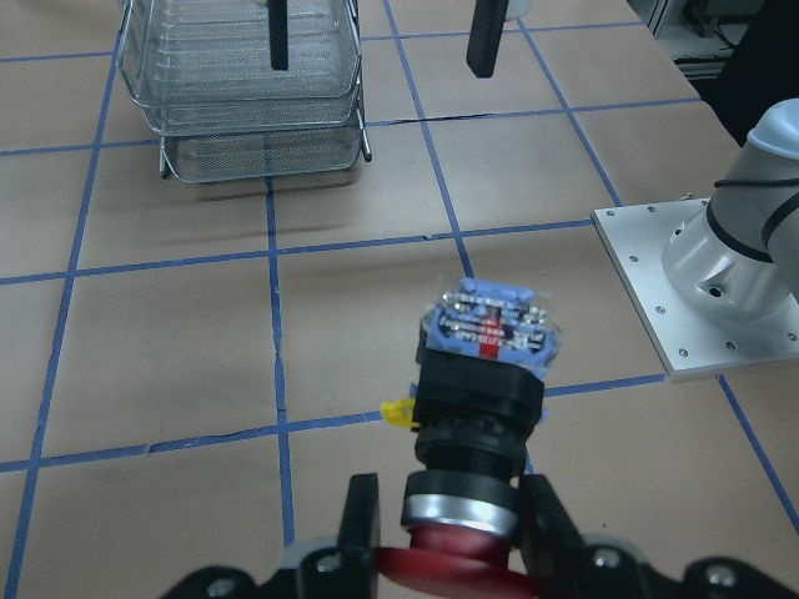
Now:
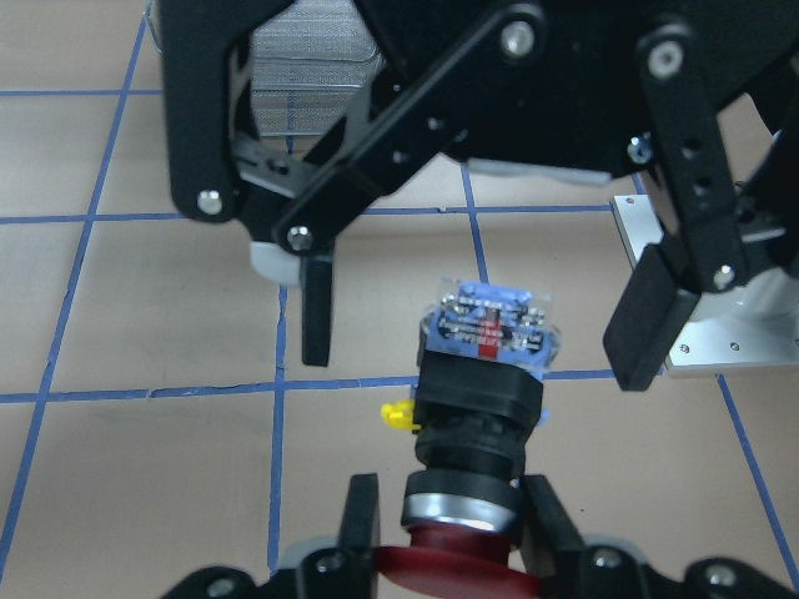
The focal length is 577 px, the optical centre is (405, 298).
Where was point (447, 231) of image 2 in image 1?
[435, 257]
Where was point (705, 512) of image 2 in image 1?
[726, 514]
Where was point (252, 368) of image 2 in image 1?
[253, 413]
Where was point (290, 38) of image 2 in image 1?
[262, 80]
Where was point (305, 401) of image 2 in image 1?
[310, 441]
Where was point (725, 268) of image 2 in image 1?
moved
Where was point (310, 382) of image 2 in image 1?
[313, 421]
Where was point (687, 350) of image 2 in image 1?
[685, 353]
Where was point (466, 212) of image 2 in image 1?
[452, 237]
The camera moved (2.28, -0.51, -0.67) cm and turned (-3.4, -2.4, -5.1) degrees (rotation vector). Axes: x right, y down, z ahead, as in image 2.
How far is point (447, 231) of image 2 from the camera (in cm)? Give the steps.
Same point in image 1: (435, 257)
Lens distortion: small
Without the rotation = (435, 257) rotated by (3.4, 2.4, 5.1) degrees = (465, 226)
Shift in x = 465 - 447 = 18 px
Pixels from centre = 465 - 405 = 60 px
Depth = (focal length · move right - pixels from centre · move ahead) / shift = (577 · 2.28 - 60 · (-0.67)) / 18 = (1315.56 - (-40.2)) / 18 = 1355.76 / 18 = 75.3 cm
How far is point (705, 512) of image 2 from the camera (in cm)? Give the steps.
Same point in image 1: (726, 514)
Lens distortion: small
Without the rotation = (726, 514) rotated by (3.4, 2.4, 5.1) degrees = (732, 509)
Shift in x = 732 - 705 = 27 px
Pixels from centre = 732 - 405 = 327 px
Depth = (focal length · move right - pixels from centre · move ahead) / shift = (577 · 2.28 - 327 · (-0.67)) / 27 = (1315.56 - (-219.09)) / 27 = 1534.65 / 27 = 56.8 cm
